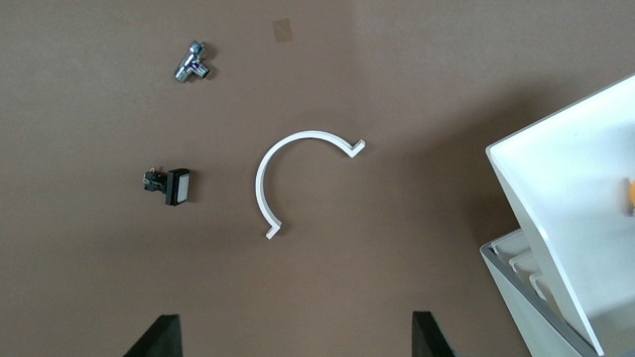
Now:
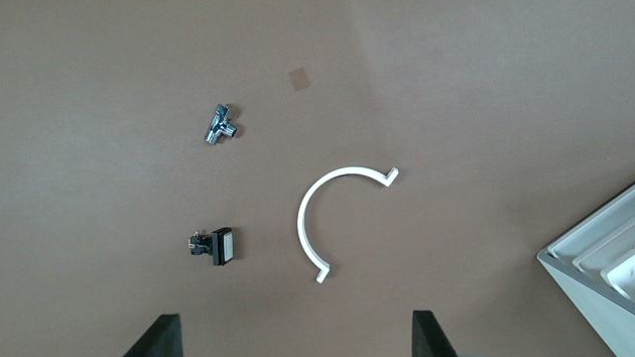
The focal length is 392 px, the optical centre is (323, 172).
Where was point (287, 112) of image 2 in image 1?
[264, 63]
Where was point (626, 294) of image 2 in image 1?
[545, 299]
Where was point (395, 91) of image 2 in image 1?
[378, 62]
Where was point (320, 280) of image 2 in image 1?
[269, 236]
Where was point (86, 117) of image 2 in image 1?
[48, 26]
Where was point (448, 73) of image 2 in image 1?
[434, 54]
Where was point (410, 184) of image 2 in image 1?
[374, 159]
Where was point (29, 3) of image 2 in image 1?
out of view
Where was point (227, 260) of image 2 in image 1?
[180, 201]
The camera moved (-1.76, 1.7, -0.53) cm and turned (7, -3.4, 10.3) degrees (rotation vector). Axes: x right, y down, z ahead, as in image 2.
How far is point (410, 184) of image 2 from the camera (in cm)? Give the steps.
Match in image 1: (374, 159)
Lens distortion: small
With the camera's turn undone = (374, 159) rotated by (-7, 3.4, -10.3) degrees = (399, 196)
Parallax in y = 196 − 184 = 12 px
Pixels from centre = 196 − 172 = 24 px
Depth = (focal length × move down − pixels from centre × move ahead) ÷ parallax = (392 × 1.7 − 24 × (-0.53)) ÷ 12 = (666.4 − (-12.72)) ÷ 12 = 679.12 ÷ 12 = 56.6 cm
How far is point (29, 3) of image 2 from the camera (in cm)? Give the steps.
Match in image 1: out of view, so can't triangulate
Estimated depth ≈ 58.5 cm
